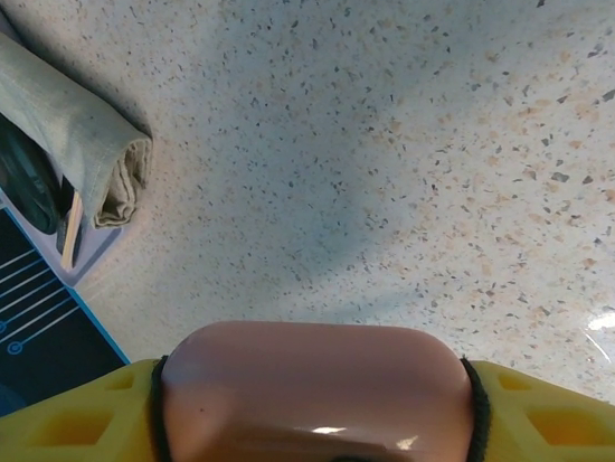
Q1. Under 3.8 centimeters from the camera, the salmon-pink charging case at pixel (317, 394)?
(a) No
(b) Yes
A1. (a)

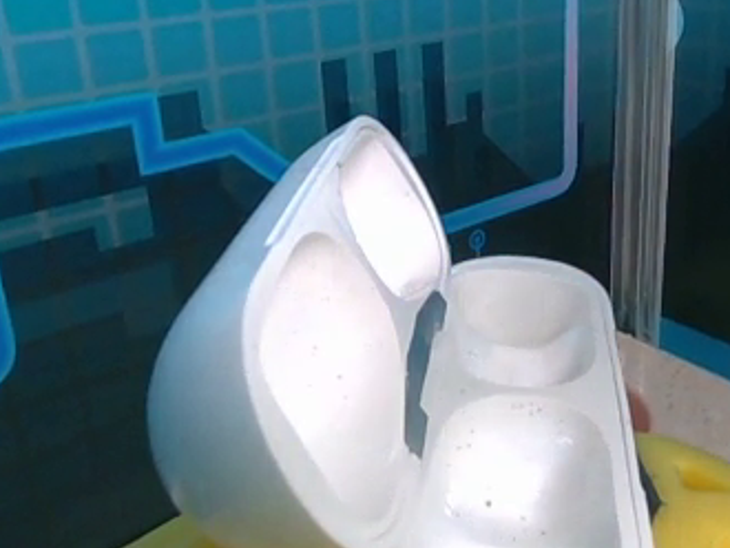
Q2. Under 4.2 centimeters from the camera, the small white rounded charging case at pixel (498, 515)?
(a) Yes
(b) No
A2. (b)

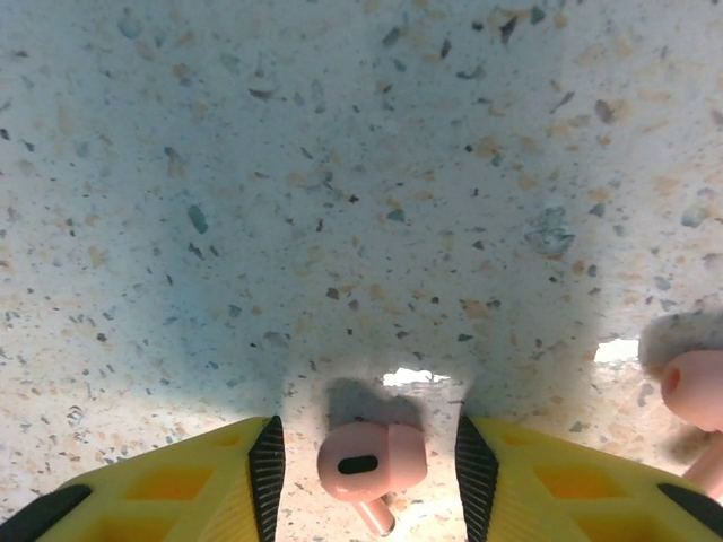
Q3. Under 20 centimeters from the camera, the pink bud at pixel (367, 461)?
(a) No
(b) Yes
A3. (b)

